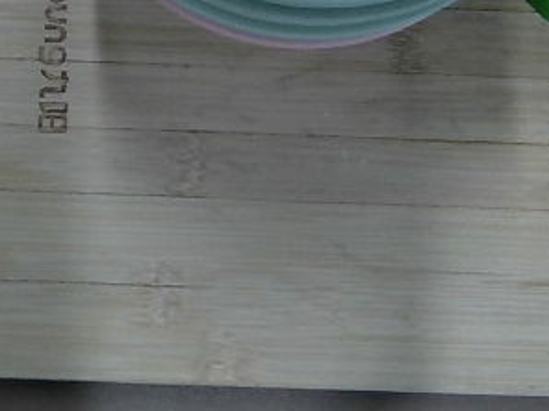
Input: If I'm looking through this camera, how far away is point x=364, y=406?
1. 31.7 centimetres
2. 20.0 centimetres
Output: 1. 31.7 centimetres
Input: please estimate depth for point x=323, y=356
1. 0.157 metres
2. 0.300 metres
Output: 2. 0.300 metres
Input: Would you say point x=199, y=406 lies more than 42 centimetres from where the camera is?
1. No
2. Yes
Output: 1. No
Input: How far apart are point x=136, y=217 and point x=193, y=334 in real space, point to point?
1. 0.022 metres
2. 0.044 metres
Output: 2. 0.044 metres
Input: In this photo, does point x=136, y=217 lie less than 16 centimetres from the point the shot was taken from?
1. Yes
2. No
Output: 2. No
